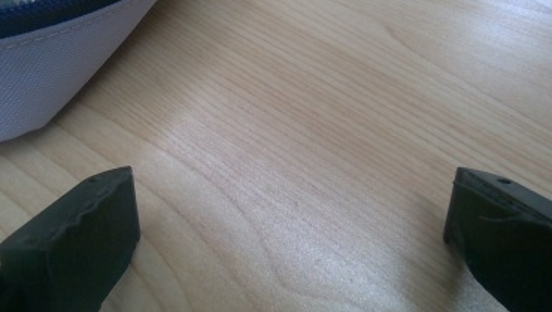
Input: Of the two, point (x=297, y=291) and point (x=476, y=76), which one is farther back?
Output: point (x=476, y=76)
